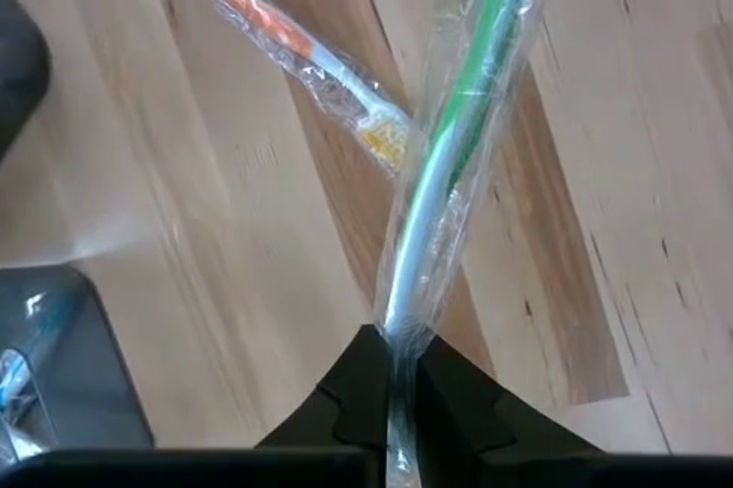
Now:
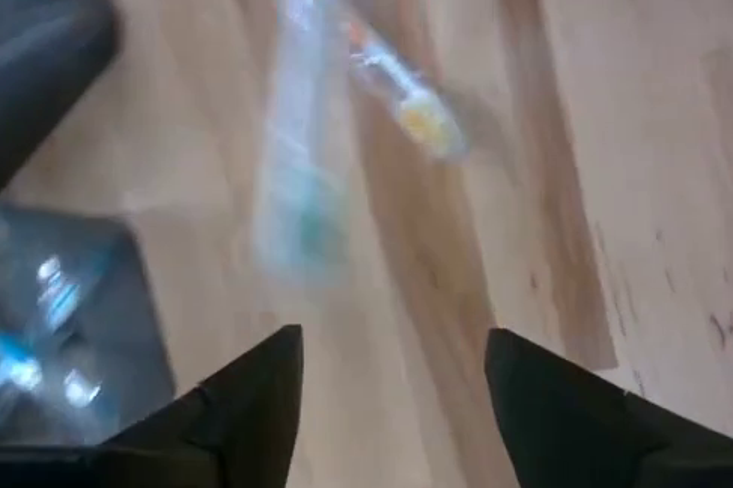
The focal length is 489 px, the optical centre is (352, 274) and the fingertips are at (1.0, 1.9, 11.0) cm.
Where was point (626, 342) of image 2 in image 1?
[637, 366]
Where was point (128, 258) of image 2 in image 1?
[89, 308]
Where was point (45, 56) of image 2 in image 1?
out of view
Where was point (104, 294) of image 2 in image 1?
[64, 353]
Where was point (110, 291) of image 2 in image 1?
[71, 348]
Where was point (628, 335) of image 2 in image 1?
[638, 358]
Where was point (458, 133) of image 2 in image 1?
[425, 144]
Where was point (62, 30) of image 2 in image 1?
out of view
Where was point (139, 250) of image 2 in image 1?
[99, 298]
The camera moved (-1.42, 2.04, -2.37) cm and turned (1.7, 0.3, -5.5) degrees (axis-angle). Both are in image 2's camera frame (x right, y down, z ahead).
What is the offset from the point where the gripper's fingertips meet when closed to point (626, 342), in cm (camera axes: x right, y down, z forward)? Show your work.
Same point in image 1: (637, 366)
Lens distortion: small
Corrected for the turn = (637, 366) rotated by (-1.7, -0.3, 5.5) degrees = (625, 408)
Shift in y = 408 - 342 = 66 px
Pixels from centre = 408 - 274 = 134 px
Depth = (focal length * move down - pixels from centre * move ahead) / shift = (489 * 2.04 - 134 * (-2.37)) / 66 = (997.56 - (-317.58)) / 66 = 1315.14 / 66 = 19.9 cm
Right of the camera = (x - centre x) * depth / focal length = (626 - 352) * 19.9 / 489 = 11.2 cm
Down from the camera = (y - centre y) * depth / focal length = (342 - 274) * 19.9 / 489 = 2.8 cm
Offset = (right, down, depth) - fingertips = (11.2, 2.8, 19.9) - (1.0, 1.9, 11.0) = (10.2, 0.9, 8.9) cm
If I closed now, would that point be between the fingertips? no
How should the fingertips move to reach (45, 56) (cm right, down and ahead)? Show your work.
Same point in image 1: out of view, so can't triangulate
Depth by eye ≈ 24.5 cm
Right of the camera ≈ -15.6 cm
Down from the camera ≈ -11.1 cm
Offset = (right, down, depth) - fingertips = (-15.6, -11.1, 24.5) - (1.0, 1.9, 11.0) = (-16.6, -13.0, 13.5) cm
If I closed now, would that point be between the fingertips? no
